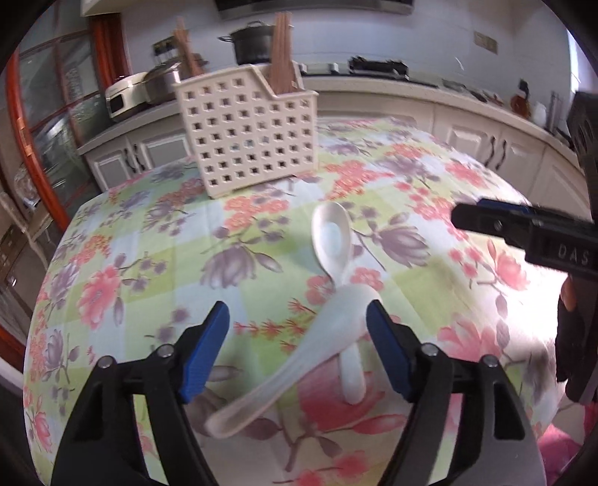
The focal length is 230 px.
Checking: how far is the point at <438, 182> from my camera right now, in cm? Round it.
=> around 26 cm
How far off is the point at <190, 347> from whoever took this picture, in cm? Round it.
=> around 7 cm
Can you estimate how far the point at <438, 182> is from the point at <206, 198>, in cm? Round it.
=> around 31 cm
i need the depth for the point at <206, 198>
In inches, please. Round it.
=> around 11 in
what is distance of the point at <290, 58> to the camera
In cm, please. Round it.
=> around 23 cm
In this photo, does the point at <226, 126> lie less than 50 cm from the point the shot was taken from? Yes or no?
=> yes
